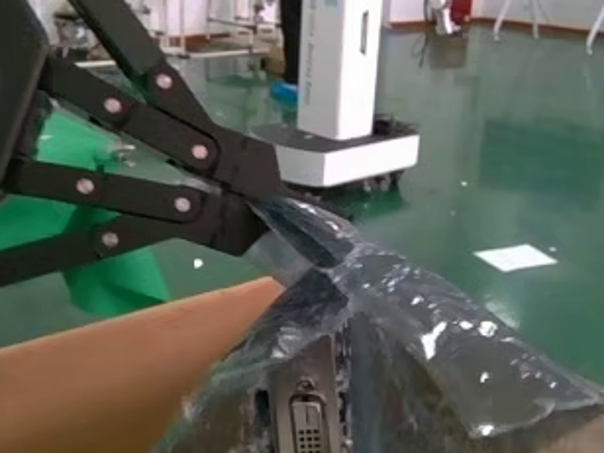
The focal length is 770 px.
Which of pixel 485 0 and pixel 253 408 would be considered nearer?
pixel 253 408

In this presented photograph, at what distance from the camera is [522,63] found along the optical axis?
6222mm

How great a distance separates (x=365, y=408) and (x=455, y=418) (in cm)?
2.0

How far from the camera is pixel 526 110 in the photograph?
491.2 cm

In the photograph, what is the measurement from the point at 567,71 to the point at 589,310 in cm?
396.4

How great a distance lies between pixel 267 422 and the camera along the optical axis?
0.569 ft

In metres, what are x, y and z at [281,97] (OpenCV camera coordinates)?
(-0.132, -0.816, 4.834)

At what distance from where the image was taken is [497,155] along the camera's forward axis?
402.9cm

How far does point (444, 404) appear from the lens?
0.563 ft

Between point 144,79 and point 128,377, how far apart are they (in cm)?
33.0

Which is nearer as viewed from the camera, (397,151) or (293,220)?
(293,220)

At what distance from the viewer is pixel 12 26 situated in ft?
0.64

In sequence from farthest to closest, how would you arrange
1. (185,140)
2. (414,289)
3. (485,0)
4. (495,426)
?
(485,0) > (185,140) > (414,289) > (495,426)

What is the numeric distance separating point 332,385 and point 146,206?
0.08m

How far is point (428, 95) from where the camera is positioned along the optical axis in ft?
17.02

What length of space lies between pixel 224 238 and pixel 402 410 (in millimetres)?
81

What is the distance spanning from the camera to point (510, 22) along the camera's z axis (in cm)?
722.4

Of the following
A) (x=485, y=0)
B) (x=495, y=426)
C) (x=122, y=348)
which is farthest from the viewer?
(x=485, y=0)

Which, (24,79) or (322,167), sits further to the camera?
(322,167)

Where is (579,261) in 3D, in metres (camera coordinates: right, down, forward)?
(1.013, 0.128, 2.845)

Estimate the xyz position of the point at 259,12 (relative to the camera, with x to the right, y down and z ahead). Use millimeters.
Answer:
(-317, -1599, 5707)

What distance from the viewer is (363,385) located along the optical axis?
0.569 ft

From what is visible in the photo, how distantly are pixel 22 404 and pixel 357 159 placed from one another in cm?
286.1
